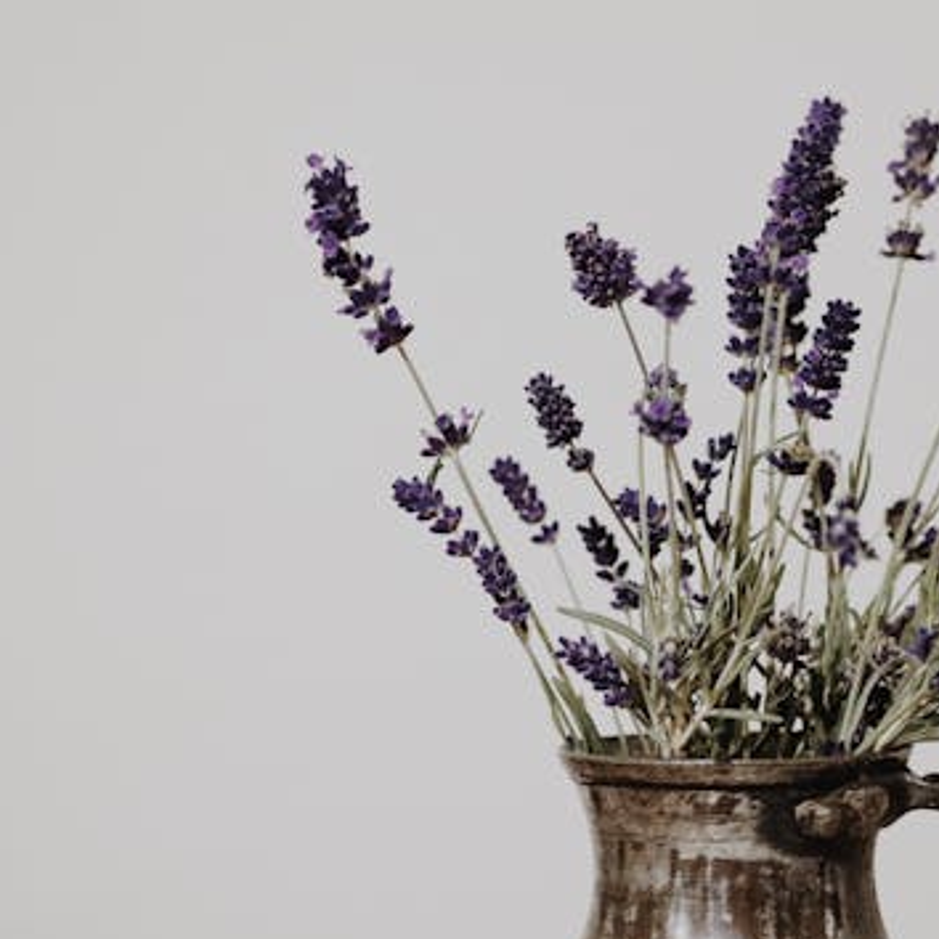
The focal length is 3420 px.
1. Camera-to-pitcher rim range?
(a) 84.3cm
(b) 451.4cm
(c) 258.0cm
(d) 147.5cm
a
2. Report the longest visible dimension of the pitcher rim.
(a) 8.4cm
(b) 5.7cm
a
